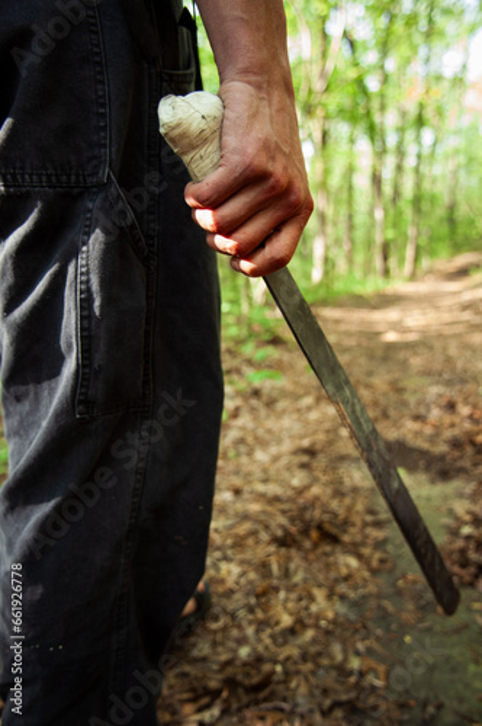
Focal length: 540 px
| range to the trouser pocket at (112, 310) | 42cm |
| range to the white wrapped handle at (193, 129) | 37cm |
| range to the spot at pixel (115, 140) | 41cm |
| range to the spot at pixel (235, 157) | 38cm |
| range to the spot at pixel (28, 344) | 44cm |
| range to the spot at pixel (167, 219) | 47cm |
